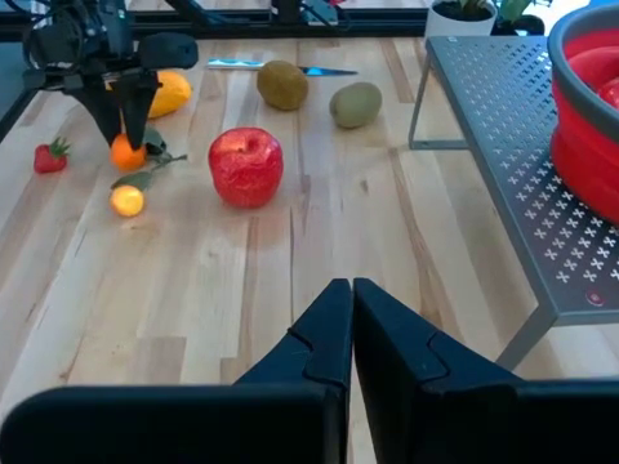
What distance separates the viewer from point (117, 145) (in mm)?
465

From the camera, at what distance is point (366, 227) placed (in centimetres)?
43.2

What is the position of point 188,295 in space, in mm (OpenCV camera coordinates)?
(-108, 57, 380)

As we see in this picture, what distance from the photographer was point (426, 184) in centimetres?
47.1

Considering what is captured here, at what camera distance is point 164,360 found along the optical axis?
34.1 centimetres

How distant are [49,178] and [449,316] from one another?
1.497ft

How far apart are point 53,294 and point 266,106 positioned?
0.345 m

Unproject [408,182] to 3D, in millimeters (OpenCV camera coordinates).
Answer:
(113, -57, 475)

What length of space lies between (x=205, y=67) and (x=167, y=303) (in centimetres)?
41.3

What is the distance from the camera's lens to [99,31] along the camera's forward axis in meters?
0.401

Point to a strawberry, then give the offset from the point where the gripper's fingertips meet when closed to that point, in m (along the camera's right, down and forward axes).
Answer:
[50,159], offset (-0.304, -0.100, 0.366)

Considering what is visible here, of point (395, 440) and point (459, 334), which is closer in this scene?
point (395, 440)

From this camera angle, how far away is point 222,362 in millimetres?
339

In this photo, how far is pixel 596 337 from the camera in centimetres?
34.9

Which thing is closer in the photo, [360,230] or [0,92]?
[360,230]

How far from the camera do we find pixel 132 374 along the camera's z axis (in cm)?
33.3

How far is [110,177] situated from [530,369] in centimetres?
46.7

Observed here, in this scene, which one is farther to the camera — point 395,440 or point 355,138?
point 355,138
